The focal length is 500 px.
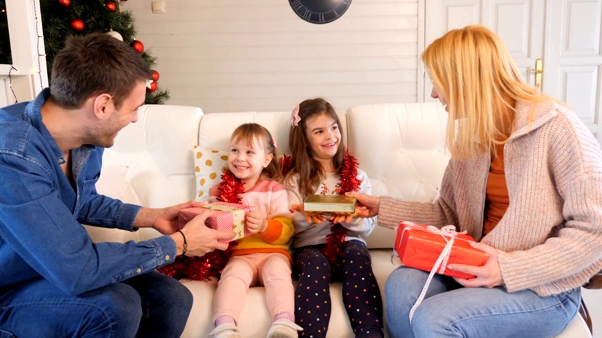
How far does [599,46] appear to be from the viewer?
14.1ft

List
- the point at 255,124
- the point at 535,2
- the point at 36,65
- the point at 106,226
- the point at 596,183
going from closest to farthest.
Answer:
the point at 596,183, the point at 106,226, the point at 255,124, the point at 36,65, the point at 535,2

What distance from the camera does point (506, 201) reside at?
1580 mm

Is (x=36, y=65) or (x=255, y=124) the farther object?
(x=36, y=65)

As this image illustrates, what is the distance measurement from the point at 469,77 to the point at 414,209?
0.55m

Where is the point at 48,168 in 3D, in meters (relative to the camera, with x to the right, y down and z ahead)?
(-0.67, 0.00, 1.33)

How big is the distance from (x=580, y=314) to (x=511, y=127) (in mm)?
609

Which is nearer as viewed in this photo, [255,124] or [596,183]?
[596,183]

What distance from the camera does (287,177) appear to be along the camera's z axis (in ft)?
7.25

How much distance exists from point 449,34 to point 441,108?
888 mm

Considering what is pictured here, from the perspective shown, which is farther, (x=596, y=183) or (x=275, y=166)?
(x=275, y=166)

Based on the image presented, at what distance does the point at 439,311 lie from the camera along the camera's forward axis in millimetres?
1368

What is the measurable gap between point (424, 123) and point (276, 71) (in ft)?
7.74

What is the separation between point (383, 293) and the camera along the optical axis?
5.97ft

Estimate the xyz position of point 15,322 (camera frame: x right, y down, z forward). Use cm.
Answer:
(-78, 42, 137)

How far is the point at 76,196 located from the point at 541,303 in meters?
1.40

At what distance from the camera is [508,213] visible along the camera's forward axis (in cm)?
145

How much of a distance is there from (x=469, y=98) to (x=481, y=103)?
4 centimetres

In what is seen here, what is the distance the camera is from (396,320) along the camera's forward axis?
5.09ft

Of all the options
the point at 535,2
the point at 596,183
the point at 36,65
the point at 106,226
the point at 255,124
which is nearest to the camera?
the point at 596,183

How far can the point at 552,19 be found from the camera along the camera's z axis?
14.1 ft

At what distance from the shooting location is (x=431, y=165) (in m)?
2.33

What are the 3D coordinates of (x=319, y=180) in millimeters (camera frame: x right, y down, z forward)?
(81, 50, 2187)
